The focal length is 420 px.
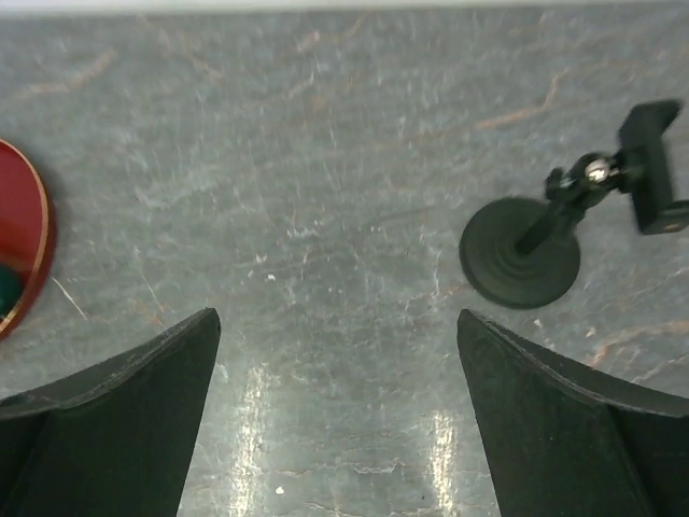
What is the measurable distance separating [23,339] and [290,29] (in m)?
0.48

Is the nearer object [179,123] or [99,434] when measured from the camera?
[99,434]

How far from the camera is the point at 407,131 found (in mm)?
466

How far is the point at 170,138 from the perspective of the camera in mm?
503

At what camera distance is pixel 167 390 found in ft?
0.35

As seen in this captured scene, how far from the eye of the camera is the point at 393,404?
0.39 meters

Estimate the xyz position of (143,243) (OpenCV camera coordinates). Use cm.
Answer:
(-22.3, -1.7, 47.0)

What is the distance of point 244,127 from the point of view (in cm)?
49.4

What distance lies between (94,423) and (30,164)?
537 mm

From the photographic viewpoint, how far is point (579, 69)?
0.46m

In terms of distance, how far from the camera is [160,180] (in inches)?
19.24

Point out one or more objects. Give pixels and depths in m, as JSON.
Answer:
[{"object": "phone stand", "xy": [521, 253], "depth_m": 0.400}]

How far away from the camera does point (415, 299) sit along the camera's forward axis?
417 millimetres

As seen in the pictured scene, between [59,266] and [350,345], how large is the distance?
345mm

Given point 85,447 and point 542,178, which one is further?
point 542,178

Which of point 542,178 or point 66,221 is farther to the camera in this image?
point 66,221

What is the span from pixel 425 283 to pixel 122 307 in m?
0.33

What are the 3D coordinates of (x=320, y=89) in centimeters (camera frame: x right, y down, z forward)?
(-2.6, -20.0, 49.5)
